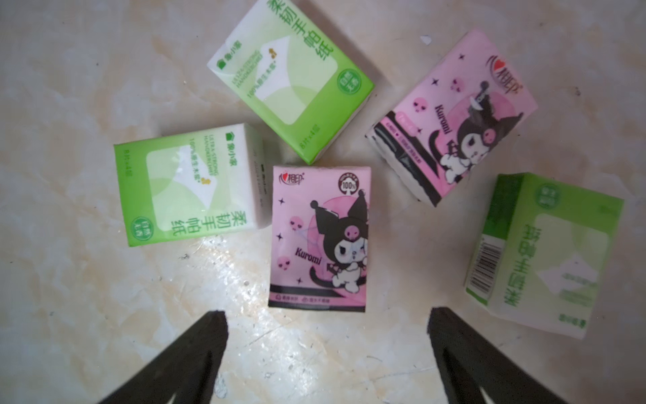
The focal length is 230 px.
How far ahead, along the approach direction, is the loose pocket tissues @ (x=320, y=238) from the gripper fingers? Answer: Something like 1.4 in.
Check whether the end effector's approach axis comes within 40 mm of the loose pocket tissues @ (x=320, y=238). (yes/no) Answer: Yes.
